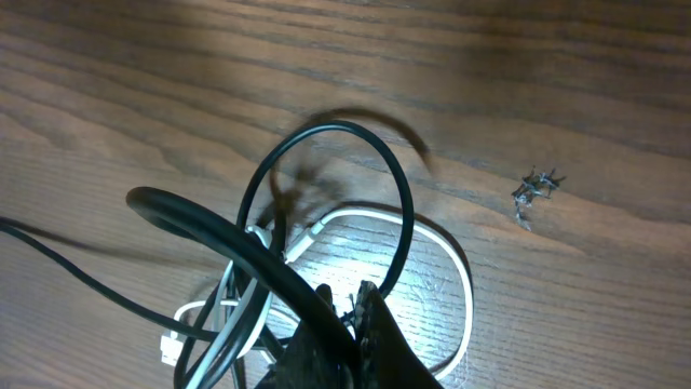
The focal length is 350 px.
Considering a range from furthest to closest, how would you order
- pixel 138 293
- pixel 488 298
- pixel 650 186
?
pixel 138 293 → pixel 488 298 → pixel 650 186

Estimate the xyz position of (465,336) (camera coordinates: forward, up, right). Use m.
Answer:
(0.169, -0.070, 0.060)

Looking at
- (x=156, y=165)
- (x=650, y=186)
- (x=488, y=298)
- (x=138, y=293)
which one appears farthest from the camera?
(x=138, y=293)

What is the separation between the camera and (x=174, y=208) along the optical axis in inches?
3.38

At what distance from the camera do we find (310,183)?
172 millimetres

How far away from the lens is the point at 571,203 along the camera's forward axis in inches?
5.71

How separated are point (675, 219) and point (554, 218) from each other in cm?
4.3

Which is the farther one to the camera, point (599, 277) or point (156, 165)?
point (156, 165)

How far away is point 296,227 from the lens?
7.07 inches

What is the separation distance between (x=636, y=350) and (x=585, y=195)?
73mm

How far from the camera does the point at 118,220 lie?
20.9cm

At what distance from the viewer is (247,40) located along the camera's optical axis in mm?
165

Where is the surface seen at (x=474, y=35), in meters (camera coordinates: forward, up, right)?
(0.141, 0.064, 0.054)

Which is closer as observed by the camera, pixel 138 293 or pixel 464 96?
pixel 464 96

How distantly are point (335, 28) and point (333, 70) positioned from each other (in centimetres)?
1.8

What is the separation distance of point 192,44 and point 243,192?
78mm

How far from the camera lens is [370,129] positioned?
0.523 feet

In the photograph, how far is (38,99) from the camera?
0.204 meters

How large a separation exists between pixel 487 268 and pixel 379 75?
100mm

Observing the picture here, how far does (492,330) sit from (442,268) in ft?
0.125

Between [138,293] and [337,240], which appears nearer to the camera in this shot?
[337,240]

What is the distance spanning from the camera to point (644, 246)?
142 millimetres

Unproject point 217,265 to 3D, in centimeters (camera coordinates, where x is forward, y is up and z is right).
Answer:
(19.7, -4.1, -7.0)
